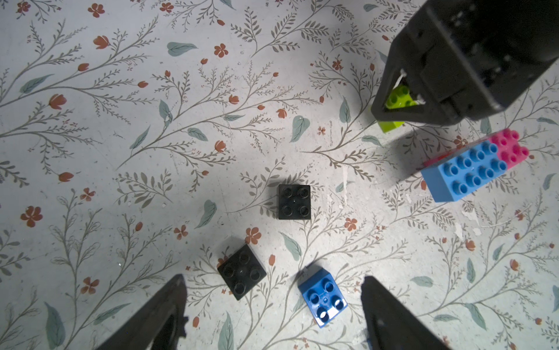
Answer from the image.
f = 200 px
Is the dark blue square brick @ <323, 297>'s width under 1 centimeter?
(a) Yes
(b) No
(b) No
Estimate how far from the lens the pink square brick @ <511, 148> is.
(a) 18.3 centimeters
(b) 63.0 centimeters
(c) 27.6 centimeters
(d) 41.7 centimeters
(a) 18.3 centimeters
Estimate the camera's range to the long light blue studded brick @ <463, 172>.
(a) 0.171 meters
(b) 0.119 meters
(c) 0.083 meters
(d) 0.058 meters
(a) 0.171 meters
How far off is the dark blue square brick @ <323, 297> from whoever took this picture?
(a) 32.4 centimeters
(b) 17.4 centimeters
(b) 17.4 centimeters
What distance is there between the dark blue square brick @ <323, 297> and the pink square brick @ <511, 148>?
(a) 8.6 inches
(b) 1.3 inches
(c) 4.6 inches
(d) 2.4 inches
(a) 8.6 inches
